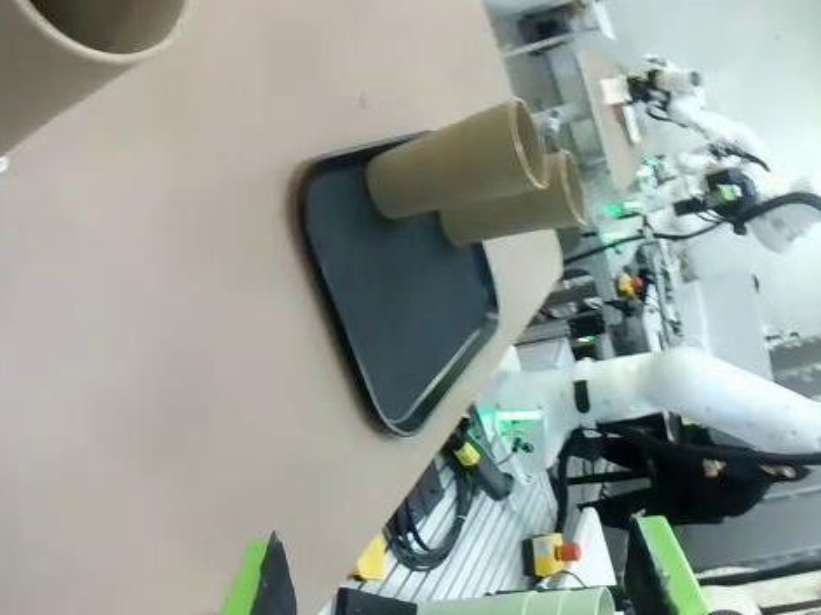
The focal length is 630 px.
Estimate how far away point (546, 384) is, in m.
1.092
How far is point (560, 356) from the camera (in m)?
2.469
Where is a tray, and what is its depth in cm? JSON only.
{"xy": [408, 297], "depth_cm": 63.1}
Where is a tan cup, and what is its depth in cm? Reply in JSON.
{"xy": [487, 157], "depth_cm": 53.1}
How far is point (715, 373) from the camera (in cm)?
94.3
